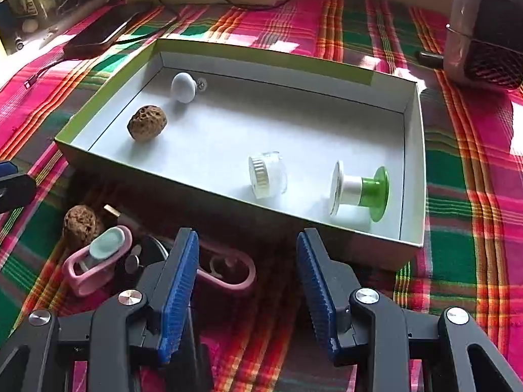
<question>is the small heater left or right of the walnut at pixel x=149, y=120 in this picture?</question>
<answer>right</answer>
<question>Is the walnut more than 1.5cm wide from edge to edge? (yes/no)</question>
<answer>yes</answer>
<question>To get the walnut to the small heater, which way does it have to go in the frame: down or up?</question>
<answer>up</answer>
